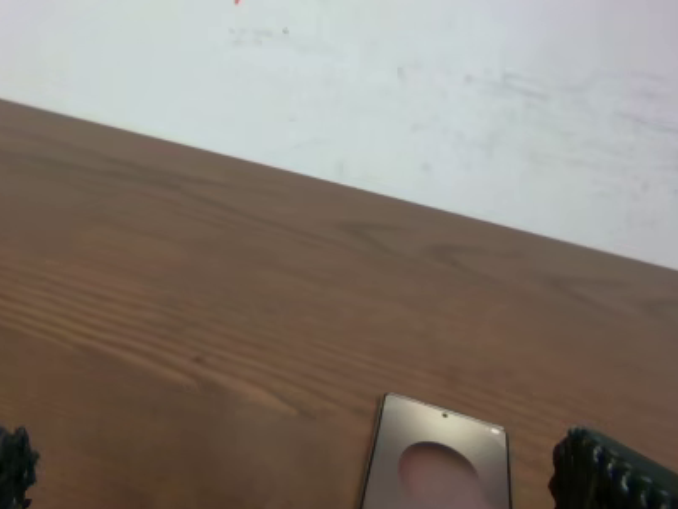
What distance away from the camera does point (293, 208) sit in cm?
54.2

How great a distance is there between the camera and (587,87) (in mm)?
545

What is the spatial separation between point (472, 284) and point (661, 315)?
0.184m

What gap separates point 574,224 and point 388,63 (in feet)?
0.869

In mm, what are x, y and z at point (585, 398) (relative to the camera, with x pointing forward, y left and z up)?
(395, -171, -100)

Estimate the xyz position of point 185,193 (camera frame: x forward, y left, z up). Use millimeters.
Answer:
(519, 149, 59)

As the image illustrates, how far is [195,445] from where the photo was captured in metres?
0.281

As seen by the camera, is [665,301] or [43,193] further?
[665,301]

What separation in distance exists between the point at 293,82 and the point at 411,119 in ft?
0.420

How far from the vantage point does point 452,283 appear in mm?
489

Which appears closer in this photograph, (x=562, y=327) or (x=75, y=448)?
(x=75, y=448)

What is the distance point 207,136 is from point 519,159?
336mm

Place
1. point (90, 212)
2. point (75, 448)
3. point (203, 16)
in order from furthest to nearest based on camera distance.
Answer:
1. point (203, 16)
2. point (90, 212)
3. point (75, 448)

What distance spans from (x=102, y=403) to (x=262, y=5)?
41.3cm

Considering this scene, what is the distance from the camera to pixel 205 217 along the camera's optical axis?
0.487 meters

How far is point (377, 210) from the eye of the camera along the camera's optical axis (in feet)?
1.909

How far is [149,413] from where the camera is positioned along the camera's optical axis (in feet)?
0.955

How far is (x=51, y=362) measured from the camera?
0.997 ft

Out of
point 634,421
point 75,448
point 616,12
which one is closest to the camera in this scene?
point 75,448

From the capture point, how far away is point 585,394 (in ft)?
1.309

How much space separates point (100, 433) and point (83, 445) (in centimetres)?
1.0

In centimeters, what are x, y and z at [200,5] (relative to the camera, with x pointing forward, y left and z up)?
(54.2, 14.0, 24.9)
